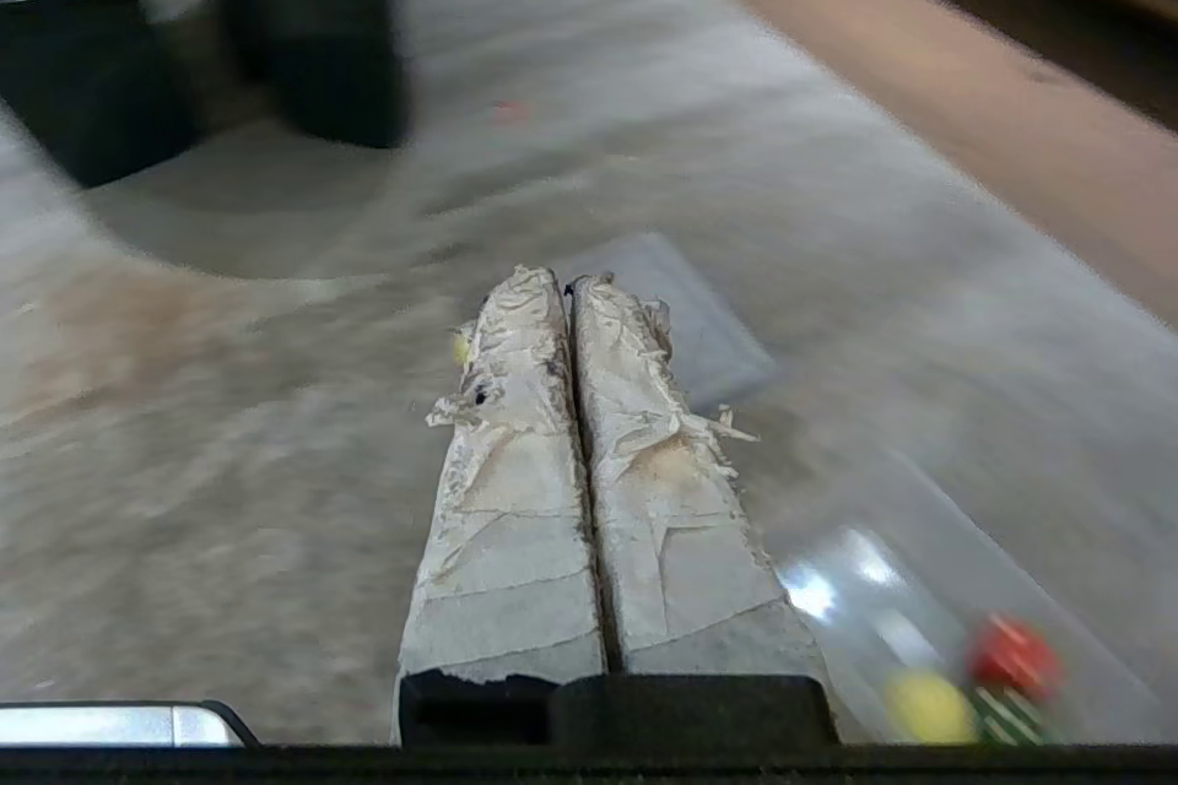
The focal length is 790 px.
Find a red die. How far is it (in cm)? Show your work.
Position in the image: (1014, 658)
Endpoints: (1008, 686), (1026, 625)
Span in pixels = √((1026 − 1008)² + (686 − 625)²) = 64 px
Real span ≈ 5.2 cm
Distance from the camera = focal length × real span ÷ span in pixels = 790 × 5.2 ÷ 64 = 64.2 cm
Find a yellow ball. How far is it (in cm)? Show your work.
Position in the image: (931, 709)
Endpoints: (891, 707), (971, 707)
Span in pixels = 971 − 891 = 80 px
Real span ≈ 5.9 cm
Distance from the camera = focal length × real span ÷ span in pixels = 790 × 5.9 ÷ 80 = 58.3 cm
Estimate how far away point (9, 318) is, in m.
1.092
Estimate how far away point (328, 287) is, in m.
1.060
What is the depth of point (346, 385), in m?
0.945
